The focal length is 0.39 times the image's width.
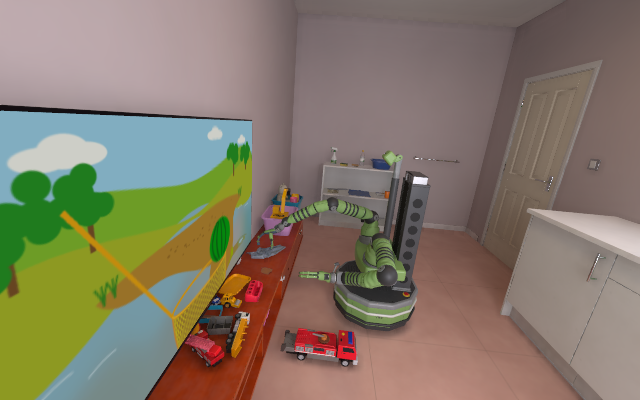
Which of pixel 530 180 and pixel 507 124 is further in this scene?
pixel 507 124

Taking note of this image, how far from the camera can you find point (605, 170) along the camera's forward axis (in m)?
2.003

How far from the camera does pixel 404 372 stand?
1.569 metres

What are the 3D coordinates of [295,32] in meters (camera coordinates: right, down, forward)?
(-0.306, -2.094, 3.293)

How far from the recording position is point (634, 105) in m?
1.849

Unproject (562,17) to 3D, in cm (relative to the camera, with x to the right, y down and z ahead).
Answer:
(234.4, -176.4, 254.7)

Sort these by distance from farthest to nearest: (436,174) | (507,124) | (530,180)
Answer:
(436,174) → (507,124) → (530,180)

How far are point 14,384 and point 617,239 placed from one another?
2.346 m

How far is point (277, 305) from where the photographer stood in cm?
191.3

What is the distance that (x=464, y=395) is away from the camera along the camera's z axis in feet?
4.791

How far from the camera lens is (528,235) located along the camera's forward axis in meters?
1.940

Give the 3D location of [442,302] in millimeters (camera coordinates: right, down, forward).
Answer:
(1046, 876, 2250)

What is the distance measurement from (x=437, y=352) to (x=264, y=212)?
171.4cm

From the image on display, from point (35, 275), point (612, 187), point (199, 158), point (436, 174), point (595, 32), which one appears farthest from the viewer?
point (436, 174)

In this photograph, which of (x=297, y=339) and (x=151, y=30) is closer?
(x=151, y=30)

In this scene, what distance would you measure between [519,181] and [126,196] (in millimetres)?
3522

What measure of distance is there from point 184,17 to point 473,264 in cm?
330.5

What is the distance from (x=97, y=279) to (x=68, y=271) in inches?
3.31

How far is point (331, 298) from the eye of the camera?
218.1 cm

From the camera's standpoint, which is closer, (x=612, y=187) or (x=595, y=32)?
(x=612, y=187)

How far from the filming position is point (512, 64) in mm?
3236

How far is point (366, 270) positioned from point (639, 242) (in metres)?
1.454

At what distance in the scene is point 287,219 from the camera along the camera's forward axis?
1.974 meters
